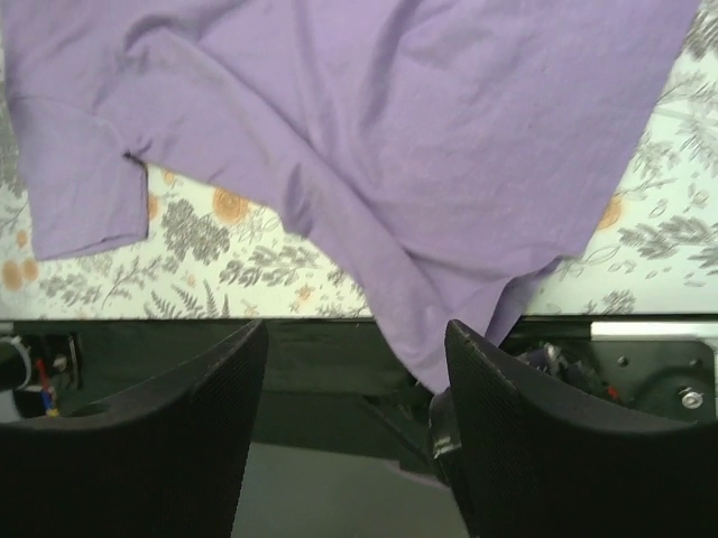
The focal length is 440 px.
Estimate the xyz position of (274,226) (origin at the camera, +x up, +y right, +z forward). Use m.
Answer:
(0.041, -0.075, 0.388)

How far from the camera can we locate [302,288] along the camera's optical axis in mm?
384

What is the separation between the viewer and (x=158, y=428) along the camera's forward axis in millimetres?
72

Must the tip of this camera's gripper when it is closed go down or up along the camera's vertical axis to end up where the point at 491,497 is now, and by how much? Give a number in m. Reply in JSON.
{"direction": "down", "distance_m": 0.031}

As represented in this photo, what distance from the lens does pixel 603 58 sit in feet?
0.909

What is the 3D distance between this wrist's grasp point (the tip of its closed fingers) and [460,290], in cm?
19.8

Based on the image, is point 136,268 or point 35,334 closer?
point 136,268

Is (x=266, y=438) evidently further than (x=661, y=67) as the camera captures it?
Yes

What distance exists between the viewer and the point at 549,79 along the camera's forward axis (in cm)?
29.1

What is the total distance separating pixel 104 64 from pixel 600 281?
1.626 feet

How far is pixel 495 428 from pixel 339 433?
31.2 cm

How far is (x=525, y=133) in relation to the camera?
0.986ft

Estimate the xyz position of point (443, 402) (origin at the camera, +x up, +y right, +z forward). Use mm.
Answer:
(-65, 42, 221)

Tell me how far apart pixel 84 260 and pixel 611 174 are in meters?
0.518

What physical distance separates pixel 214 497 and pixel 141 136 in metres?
0.425

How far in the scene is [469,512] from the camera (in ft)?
0.627

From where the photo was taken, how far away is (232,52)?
383 mm

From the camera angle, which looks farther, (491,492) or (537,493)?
(491,492)

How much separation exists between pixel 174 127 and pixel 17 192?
0.260 m

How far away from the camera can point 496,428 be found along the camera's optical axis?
3.76 inches

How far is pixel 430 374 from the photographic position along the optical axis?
1.126ft

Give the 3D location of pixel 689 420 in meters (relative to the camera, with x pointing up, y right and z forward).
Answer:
(-0.094, 0.210, 0.277)

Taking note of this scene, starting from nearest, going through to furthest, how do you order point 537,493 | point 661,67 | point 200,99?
point 537,493, point 661,67, point 200,99

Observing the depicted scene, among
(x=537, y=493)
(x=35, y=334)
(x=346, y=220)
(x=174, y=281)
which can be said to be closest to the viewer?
(x=537, y=493)

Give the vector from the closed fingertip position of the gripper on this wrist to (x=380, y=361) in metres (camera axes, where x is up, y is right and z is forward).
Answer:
(-0.052, 0.019, 0.212)

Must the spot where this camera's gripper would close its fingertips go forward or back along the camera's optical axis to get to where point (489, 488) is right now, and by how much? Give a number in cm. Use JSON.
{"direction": "back", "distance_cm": 4.8}

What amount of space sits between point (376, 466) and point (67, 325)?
40.1cm
